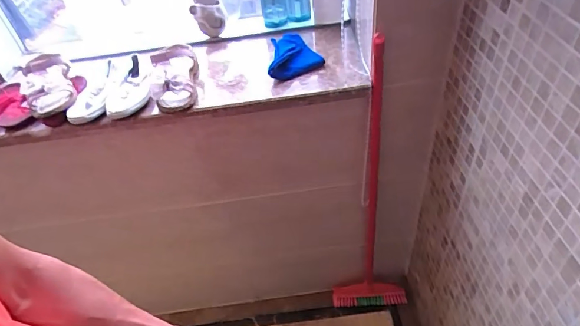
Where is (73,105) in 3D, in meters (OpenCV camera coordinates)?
(-0.414, -0.111, 0.748)

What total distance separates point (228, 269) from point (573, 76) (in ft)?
3.455

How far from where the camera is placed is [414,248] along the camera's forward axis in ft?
3.892

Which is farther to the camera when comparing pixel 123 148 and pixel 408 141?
pixel 408 141

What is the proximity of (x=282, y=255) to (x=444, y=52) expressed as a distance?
767 millimetres

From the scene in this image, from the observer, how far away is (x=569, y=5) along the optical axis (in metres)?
0.423

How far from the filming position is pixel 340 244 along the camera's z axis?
1213 mm

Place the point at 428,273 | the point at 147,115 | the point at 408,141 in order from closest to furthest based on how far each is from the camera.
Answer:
1. the point at 147,115
2. the point at 408,141
3. the point at 428,273

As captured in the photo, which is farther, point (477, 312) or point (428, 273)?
point (428, 273)

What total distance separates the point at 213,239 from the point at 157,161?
0.351 metres

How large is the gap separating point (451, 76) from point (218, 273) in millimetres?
906

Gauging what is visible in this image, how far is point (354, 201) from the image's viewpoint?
105.7 centimetres

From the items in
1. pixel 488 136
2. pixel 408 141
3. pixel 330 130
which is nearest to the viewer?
pixel 488 136

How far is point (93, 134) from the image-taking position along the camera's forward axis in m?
0.766

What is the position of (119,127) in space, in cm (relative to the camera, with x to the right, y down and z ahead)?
(-33.4, -7.1, 76.6)

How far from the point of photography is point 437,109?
83.7cm

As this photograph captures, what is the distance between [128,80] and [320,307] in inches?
39.35

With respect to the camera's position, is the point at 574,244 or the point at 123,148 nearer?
the point at 574,244

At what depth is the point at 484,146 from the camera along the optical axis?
2.210ft

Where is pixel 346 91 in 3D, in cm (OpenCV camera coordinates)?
(11.3, -14.2, 77.4)

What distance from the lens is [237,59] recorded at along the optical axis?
93.2 cm

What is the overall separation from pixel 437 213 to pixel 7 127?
3.053 ft

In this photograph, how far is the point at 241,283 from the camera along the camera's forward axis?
1313mm
